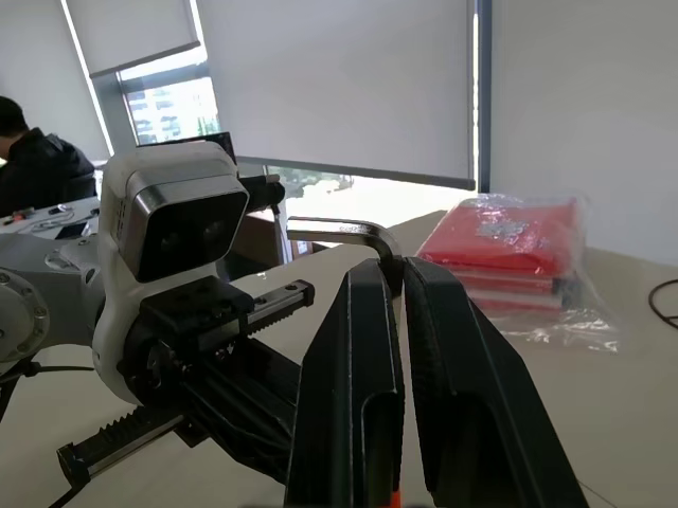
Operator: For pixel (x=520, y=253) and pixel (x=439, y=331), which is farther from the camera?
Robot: pixel (x=520, y=253)
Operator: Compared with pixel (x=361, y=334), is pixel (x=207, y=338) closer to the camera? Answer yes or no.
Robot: no
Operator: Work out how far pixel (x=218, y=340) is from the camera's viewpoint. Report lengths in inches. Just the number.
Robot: 6.5
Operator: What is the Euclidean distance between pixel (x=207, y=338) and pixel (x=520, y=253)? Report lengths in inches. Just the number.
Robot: 16.5
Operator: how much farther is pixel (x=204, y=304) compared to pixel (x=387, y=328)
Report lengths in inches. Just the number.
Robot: 4.1
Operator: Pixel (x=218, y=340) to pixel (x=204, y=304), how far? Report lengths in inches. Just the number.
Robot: 0.7
